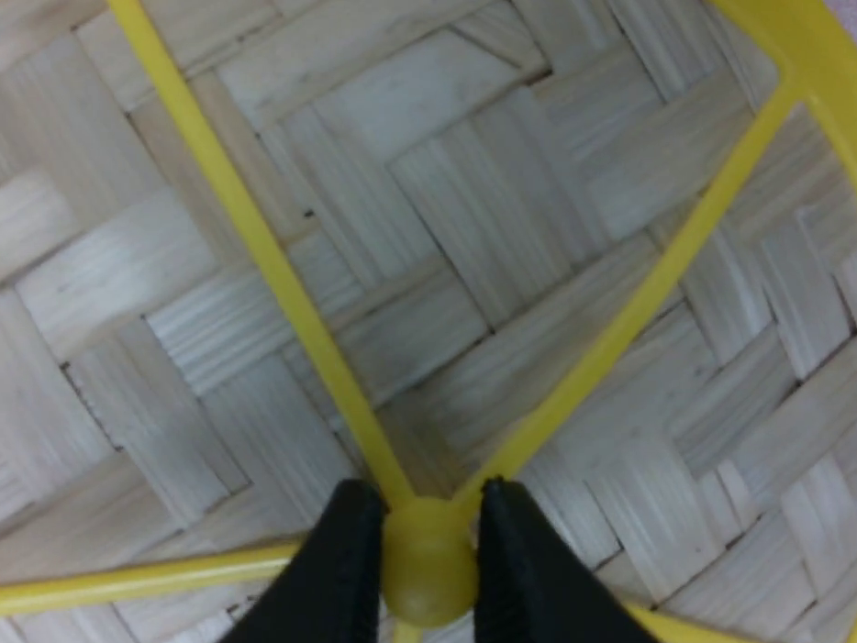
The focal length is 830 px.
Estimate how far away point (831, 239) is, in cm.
14.6
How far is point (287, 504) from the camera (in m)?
0.13
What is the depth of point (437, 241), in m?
0.13
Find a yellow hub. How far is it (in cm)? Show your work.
Position in the image: (430, 565)
Edge pixels: (429, 498), (429, 627)
Span in pixels = 627 - 498 = 129 px
Physical span: about 1.8 cm
Distance = focal length * physical span / span in pixels = 830 * 1.8 / 129 = 11.6 cm
